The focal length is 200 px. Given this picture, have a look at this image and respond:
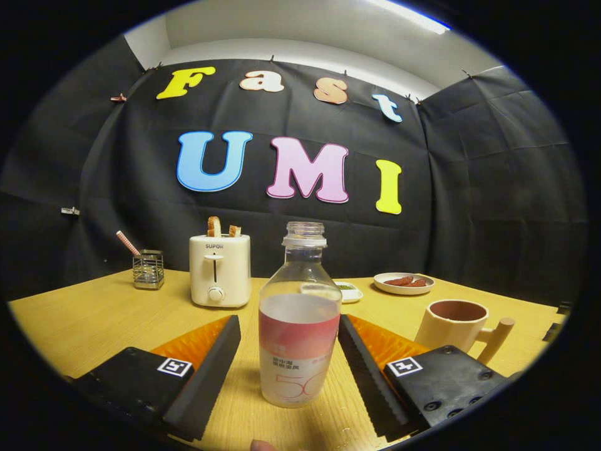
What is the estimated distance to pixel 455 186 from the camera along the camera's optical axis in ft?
2.981

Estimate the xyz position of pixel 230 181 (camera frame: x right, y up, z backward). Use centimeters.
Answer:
(-25.7, 18.7, -71.4)

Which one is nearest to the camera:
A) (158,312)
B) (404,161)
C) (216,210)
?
(158,312)

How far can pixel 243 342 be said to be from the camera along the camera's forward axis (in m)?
0.242

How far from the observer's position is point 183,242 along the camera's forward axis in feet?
2.152

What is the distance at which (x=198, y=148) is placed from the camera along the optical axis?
68.2 centimetres

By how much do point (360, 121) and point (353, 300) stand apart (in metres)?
0.966

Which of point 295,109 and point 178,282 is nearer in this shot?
point 178,282

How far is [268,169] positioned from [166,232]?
18.73 inches

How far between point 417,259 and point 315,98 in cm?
110.1

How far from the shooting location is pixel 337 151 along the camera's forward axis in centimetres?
84.4

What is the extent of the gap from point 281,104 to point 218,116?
0.965ft

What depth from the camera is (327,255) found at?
809mm

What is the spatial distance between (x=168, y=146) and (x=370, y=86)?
125.6cm

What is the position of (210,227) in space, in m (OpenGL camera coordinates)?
(-0.207, -0.004, -0.438)

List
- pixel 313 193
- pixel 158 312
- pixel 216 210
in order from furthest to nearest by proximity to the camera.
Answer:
pixel 313 193 > pixel 216 210 > pixel 158 312

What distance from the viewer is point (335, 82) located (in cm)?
90.1

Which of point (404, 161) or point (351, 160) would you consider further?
point (404, 161)

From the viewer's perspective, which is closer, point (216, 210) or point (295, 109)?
point (216, 210)

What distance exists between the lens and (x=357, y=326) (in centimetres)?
12.2

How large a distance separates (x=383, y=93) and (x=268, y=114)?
88.0 centimetres

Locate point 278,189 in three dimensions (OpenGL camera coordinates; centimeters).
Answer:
(-8.1, 15.6, -75.9)

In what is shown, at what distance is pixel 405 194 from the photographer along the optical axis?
0.966m
